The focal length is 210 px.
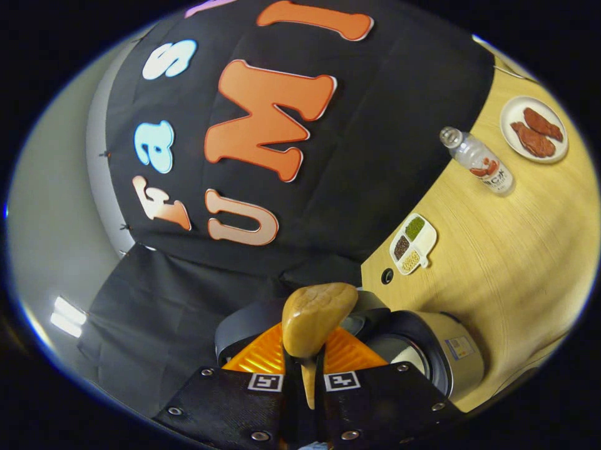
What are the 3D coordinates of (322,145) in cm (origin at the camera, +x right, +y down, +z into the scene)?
(5.6, -23.5, 48.8)

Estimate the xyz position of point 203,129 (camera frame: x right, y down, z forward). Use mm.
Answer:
(-281, -317, 477)

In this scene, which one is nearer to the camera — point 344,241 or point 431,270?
point 431,270

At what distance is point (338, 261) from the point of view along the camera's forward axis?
2.678ft

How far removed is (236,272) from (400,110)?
987 mm

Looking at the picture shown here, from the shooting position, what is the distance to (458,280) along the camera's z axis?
0.315 metres

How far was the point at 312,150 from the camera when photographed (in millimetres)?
500

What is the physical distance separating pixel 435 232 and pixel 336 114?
0.415 meters

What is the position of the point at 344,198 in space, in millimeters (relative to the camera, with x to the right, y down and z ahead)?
(132, -92, 597)

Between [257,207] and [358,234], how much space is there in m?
0.361

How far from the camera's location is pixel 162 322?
2.139ft

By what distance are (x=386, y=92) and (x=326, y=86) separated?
145 millimetres

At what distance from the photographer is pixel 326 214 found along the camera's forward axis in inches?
25.31

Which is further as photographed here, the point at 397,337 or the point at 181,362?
the point at 181,362

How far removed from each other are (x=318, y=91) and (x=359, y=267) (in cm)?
75.1

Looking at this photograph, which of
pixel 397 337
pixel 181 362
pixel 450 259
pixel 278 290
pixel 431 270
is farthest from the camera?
pixel 278 290

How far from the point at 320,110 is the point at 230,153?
0.939 feet

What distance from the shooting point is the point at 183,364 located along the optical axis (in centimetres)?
51.7

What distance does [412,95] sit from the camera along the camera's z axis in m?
0.333

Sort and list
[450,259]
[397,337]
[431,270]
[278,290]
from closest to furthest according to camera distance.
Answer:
[397,337], [450,259], [431,270], [278,290]

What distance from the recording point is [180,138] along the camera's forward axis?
500 mm

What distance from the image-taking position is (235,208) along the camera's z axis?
666mm

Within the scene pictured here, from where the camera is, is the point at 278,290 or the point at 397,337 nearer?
the point at 397,337
